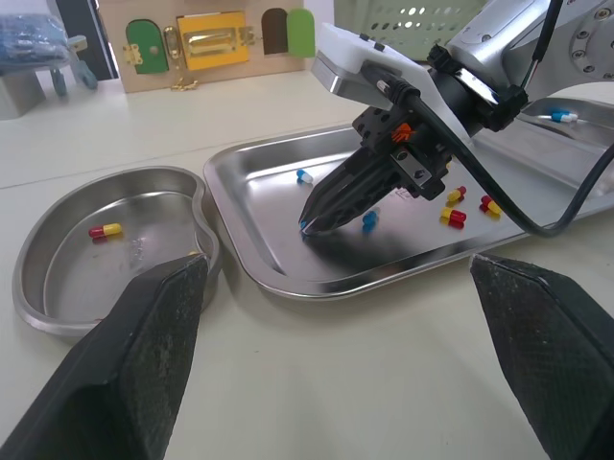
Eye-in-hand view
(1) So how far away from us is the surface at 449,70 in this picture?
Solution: The surface at 449,70 sits about 214 mm away.
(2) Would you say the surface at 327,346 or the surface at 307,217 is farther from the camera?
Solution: It would be the surface at 307,217.
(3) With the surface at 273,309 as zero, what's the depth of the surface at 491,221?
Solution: 60 mm behind.
